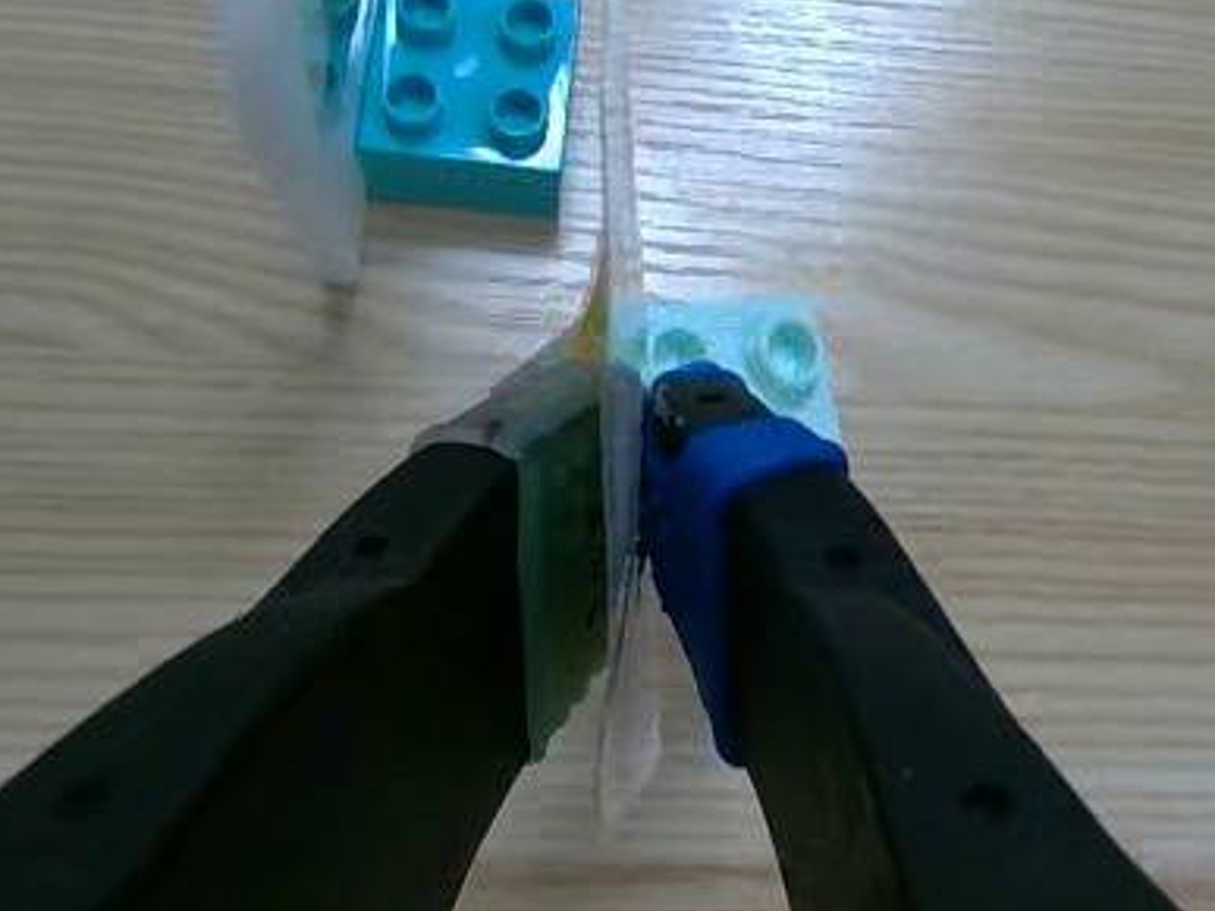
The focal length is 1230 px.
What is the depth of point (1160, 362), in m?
0.223
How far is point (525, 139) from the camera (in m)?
0.194
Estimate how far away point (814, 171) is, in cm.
22.1
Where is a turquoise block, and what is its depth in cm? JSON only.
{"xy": [466, 102], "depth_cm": 19.6}
